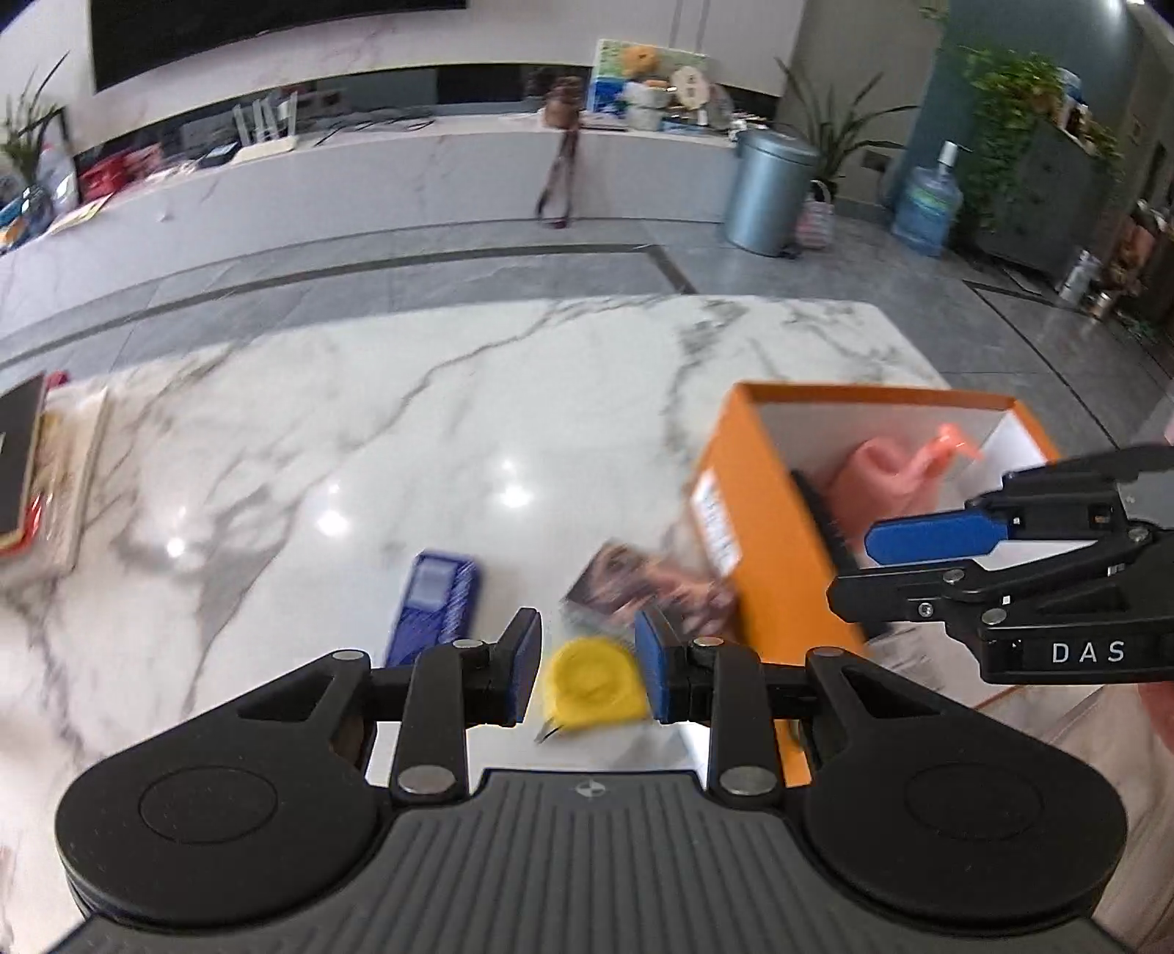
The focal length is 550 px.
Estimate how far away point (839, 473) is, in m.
0.37
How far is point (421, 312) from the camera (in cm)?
49.7
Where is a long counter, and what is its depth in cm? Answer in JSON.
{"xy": [367, 184], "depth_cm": 130.8}
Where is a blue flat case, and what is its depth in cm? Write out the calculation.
Position in the image: (434, 599)
Opposite edges: (399, 605), (471, 622)
Apparent span = sqrt((471 - 399)^2 + (622 - 605)^2) = 74 px
True span ≈ 4.2 cm
Distance from the camera = focal length * true span / apparent span = 550 * 4.2 / 74 = 31.2 cm
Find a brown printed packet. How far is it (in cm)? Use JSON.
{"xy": [639, 580], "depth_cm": 30.6}
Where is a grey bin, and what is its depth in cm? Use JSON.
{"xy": [771, 191], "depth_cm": 144.3}
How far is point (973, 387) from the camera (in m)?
1.32
